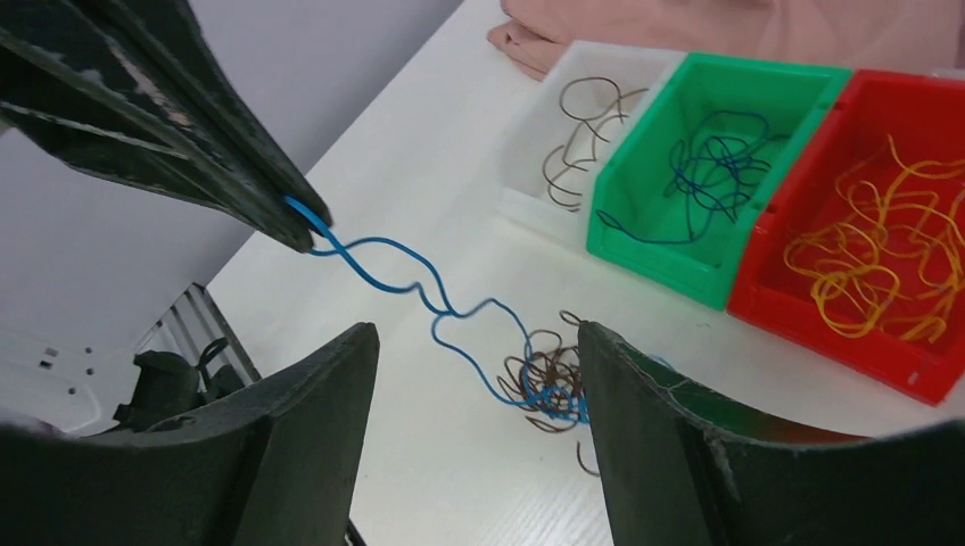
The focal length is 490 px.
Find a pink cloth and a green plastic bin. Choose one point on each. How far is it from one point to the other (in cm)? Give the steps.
Pink cloth: pixel (892, 34), depth ≈ 37.8 cm
Green plastic bin: pixel (778, 90), depth ≈ 37.0 cm
Difference across the image ≈ 10.3 cm
Depth difference = 37.8 - 37.0 = 0.8 cm
Straight-line distance = √(difference across the image² + depth difference²) = √(10.3² + 0.8²) = 10.3 cm
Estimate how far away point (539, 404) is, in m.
0.399
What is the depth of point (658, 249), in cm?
36.7
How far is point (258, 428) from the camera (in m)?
0.073
